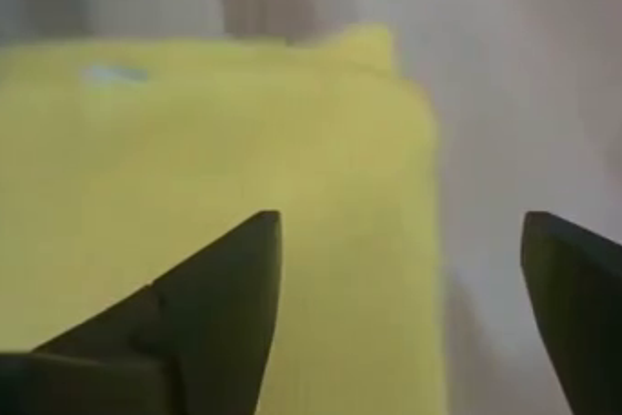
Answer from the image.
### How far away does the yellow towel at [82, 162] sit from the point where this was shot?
5.9 inches

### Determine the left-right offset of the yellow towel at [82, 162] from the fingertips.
3.0 inches left

